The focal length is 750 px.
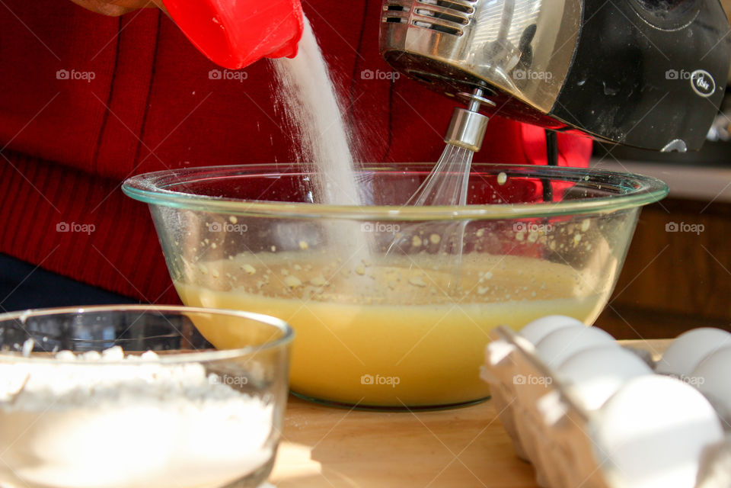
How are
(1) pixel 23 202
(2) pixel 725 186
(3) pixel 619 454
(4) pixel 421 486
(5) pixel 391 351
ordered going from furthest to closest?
1. (2) pixel 725 186
2. (1) pixel 23 202
3. (5) pixel 391 351
4. (4) pixel 421 486
5. (3) pixel 619 454

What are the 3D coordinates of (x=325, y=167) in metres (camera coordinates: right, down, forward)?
(-0.03, -0.07, 0.65)

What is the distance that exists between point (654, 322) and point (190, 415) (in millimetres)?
1978

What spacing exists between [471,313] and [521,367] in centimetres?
13

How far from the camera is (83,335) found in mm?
402

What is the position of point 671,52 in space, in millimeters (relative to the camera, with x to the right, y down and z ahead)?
(236, -147, 578)

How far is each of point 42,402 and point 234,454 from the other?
8 centimetres

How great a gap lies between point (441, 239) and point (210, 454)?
0.66 feet

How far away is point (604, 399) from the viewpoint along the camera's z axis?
0.32 meters

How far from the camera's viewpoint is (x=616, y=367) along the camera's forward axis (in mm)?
332

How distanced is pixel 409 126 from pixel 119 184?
348 mm

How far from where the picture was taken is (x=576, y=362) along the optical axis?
1.10 feet

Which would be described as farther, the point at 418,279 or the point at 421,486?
the point at 418,279

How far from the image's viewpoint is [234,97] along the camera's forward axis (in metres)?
0.88

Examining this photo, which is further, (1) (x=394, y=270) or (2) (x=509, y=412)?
(1) (x=394, y=270)

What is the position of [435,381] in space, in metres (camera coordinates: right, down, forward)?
(0.04, 0.09, 0.47)

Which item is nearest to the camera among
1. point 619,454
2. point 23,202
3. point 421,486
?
point 619,454

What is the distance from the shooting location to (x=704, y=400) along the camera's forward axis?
1.02 ft

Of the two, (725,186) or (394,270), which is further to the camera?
(725,186)

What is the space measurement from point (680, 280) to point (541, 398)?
1.91m

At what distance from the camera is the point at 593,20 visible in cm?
54

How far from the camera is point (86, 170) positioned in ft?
2.88

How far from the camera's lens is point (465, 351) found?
1.53ft
